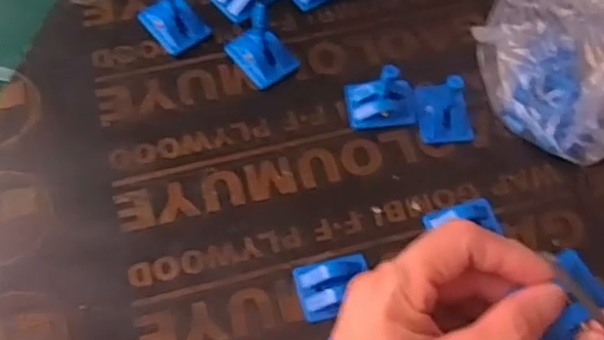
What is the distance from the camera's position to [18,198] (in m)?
0.43

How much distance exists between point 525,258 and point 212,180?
20.6cm

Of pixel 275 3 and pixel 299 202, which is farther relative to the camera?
pixel 275 3

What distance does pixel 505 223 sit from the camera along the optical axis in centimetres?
44.2

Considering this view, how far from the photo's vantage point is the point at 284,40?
0.50 m

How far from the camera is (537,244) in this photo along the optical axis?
17.20 inches

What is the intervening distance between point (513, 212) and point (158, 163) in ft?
0.77

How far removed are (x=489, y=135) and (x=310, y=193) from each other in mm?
130

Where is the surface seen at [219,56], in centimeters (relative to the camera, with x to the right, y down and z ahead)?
(-5.9, -8.0, 49.0)

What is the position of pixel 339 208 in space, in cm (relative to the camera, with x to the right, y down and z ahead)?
(2.4, 2.5, 44.5)

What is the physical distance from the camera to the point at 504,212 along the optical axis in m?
0.45

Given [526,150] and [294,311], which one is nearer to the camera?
[294,311]

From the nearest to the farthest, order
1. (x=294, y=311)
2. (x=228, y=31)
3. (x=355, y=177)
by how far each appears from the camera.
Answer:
(x=294, y=311) < (x=355, y=177) < (x=228, y=31)

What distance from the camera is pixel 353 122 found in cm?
46.9

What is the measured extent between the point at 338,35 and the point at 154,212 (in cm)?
18.6

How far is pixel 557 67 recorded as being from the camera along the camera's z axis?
0.46 meters

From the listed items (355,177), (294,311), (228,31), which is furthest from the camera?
(228,31)

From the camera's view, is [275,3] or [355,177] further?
[275,3]

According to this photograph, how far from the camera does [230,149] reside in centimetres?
45.9

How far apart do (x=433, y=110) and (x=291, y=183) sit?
0.357 feet

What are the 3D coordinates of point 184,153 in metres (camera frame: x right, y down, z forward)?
(-0.078, -0.011, 0.458)

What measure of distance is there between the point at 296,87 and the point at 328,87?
0.88 inches

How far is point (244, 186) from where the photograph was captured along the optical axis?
0.45m
